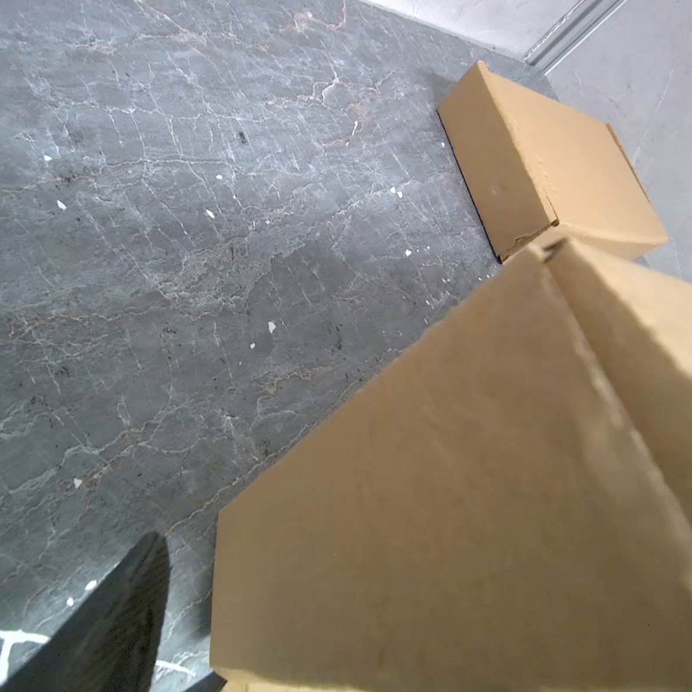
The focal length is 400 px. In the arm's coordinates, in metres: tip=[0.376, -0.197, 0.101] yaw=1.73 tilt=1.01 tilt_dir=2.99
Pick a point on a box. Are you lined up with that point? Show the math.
Box: pixel (550, 177)
Spot straight below the gripper: (200, 556)
Offset right in the image ~ 0.261 m
Offset up in the image ~ 0.268 m
Image right, in the arm's axes = (cos(yaw), sin(yaw)) = (cos(1.73), sin(1.73)) = (-0.159, 0.987)
Image up, in the arm's axes = (-sin(yaw), cos(yaw)) = (-0.987, -0.159)
Move = offset right * image right + offset up * image up = 0.261 * (-0.159, 0.987) + 0.268 * (-0.987, -0.159) = (-0.306, 0.215) m
New position = tip + move = (0.376, -0.197) + (-0.306, 0.215) = (0.070, 0.018) m
Distance to move = sqrt((-0.306)**2 + 0.215**2) = 0.374 m
Lined up (within 0.02 m)? 0.374 >= 0.02, so no
